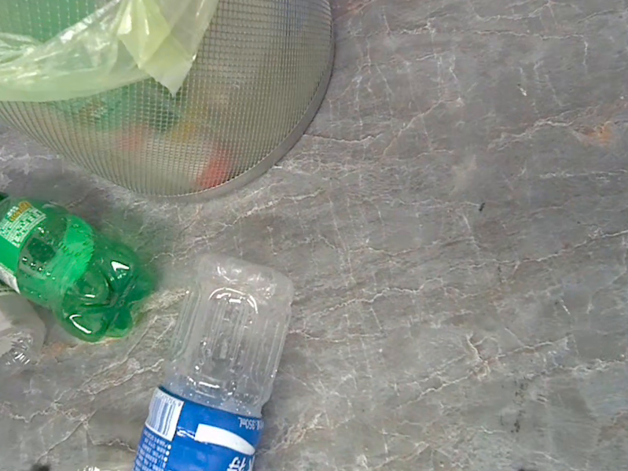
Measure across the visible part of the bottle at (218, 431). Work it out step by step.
True span ≈ 5.9 cm
Endpoints: (148, 414), (258, 442)
Span in pixels = √((258 - 148)² + (442 - 414)²) = 114 px
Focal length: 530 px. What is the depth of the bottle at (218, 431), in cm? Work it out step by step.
Depth = focal length × true span / span in pixels = 530 × 5.9 / 114 = 27.4 cm
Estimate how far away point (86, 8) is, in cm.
18.8
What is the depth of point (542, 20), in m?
0.342
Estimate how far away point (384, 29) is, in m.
0.377
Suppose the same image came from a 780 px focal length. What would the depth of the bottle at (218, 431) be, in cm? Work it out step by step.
Depth = focal length × true span / span in pixels = 780 × 5.9 / 114 = 40.4 cm
